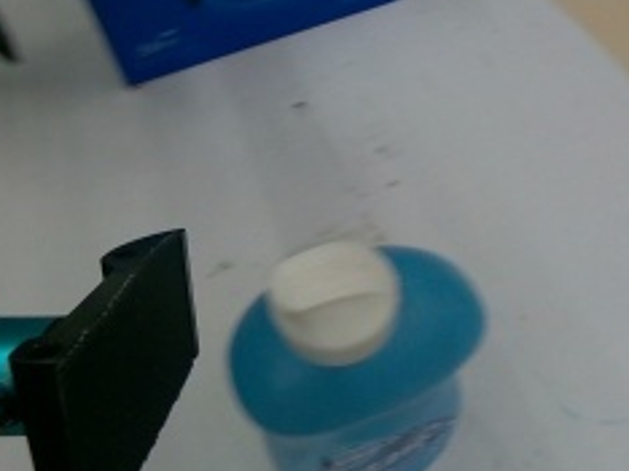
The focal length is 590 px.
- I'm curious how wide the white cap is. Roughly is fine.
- 30 mm
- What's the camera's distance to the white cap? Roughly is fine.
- 135 mm
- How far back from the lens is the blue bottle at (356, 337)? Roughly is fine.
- 140 mm
